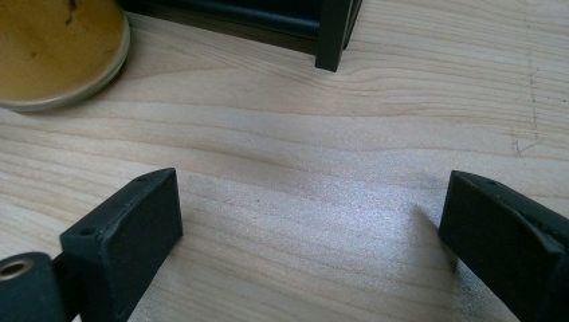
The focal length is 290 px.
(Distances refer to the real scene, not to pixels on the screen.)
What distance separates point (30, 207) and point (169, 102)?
0.079m

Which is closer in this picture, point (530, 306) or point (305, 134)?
point (530, 306)

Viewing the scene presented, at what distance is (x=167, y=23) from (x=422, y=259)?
0.195 metres

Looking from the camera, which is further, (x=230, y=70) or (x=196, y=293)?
(x=230, y=70)

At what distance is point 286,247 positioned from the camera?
0.401 feet

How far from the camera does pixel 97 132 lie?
14.7cm

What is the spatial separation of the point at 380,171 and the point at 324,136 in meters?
0.032

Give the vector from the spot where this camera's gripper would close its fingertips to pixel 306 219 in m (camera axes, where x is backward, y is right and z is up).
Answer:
(-0.015, 0.001, -0.017)

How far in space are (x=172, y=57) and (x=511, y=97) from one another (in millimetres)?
190

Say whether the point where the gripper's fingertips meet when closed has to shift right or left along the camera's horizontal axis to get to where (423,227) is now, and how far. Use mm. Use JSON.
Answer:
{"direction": "right", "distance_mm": 51}

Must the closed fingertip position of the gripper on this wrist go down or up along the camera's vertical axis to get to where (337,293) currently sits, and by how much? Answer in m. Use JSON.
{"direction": "down", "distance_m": 0.043}

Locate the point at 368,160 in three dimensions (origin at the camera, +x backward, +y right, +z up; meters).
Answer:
(-0.140, 0.041, 0.001)

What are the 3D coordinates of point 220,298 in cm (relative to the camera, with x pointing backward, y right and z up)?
(-11.4, -2.5, -5.4)

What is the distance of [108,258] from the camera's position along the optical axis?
6.0 cm

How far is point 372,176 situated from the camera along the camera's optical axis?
0.446 feet

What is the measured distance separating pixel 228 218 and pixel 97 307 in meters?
0.068

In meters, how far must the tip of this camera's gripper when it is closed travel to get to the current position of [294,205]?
0.022

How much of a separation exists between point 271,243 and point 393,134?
0.264ft

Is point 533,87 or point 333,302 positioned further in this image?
point 533,87

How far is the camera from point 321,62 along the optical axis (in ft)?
0.525

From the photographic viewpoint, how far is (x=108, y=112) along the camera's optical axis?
0.153 m

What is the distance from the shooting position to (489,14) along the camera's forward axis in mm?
183

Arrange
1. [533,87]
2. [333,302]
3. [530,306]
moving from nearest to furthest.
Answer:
[530,306]
[333,302]
[533,87]

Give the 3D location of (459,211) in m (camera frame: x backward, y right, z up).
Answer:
(-0.087, 0.053, -0.015)

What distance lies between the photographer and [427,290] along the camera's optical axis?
11.4 centimetres

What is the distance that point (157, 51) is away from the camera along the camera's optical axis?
173mm

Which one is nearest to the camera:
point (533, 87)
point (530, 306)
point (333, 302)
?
point (530, 306)
